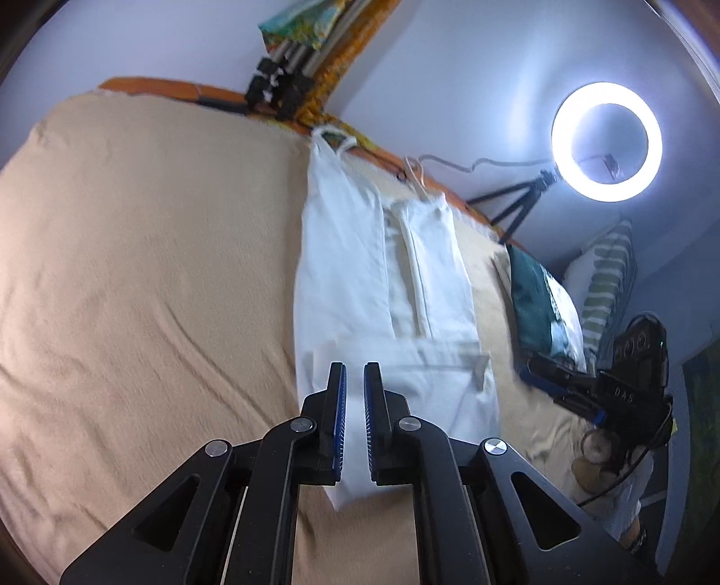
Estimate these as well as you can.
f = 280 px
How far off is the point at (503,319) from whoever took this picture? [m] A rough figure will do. Estimated at 0.36 m.
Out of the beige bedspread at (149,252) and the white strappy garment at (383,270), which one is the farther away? The white strappy garment, I'd say.
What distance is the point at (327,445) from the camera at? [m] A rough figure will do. Approximately 0.07 m.
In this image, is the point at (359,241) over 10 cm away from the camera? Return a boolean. true
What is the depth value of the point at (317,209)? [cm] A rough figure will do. Around 22 cm.
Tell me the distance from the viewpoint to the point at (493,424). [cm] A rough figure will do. Somewhere near 23 cm.
